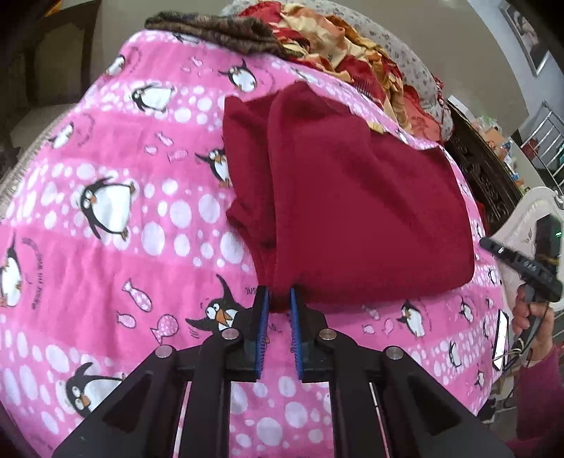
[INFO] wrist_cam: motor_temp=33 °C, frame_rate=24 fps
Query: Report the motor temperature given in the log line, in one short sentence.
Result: The motor temperature is 33 °C.
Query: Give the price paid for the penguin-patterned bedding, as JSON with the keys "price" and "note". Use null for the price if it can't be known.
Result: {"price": null, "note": "can't tell the price from the photo"}
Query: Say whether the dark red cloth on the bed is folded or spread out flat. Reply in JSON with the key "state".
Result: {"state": "folded"}
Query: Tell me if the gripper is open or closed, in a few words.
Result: Slightly open
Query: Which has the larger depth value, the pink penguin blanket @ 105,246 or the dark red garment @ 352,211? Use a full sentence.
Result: Of the pink penguin blanket @ 105,246 and the dark red garment @ 352,211, the one sitting further away is the dark red garment.
